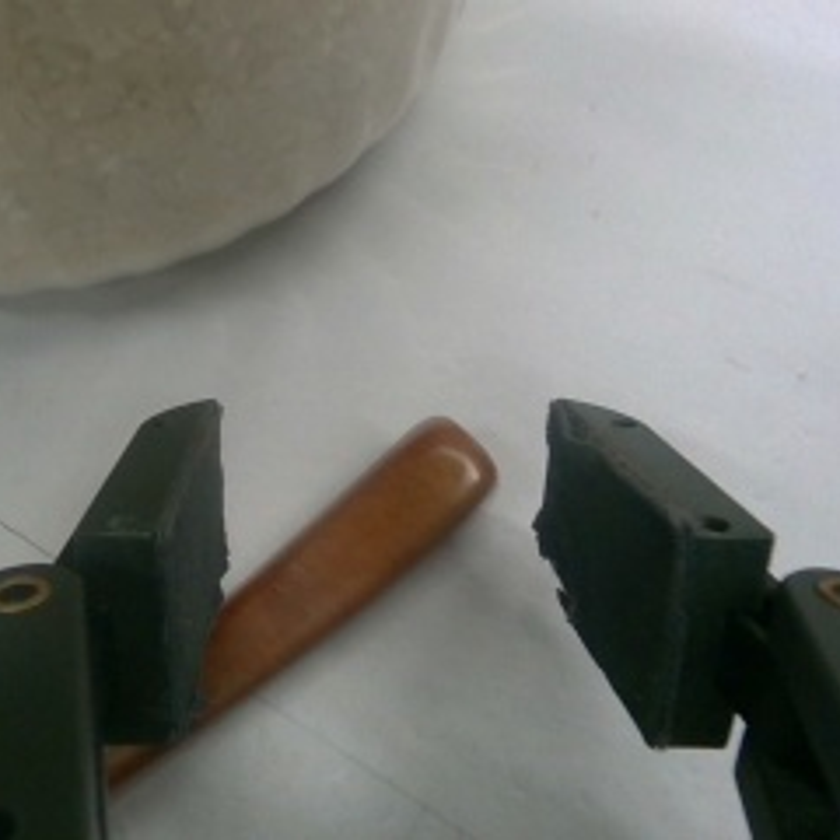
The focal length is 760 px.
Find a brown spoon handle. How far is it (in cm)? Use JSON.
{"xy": [428, 481], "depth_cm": 12.5}
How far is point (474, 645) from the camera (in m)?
0.118
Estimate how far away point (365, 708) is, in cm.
11.5
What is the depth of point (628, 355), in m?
0.139
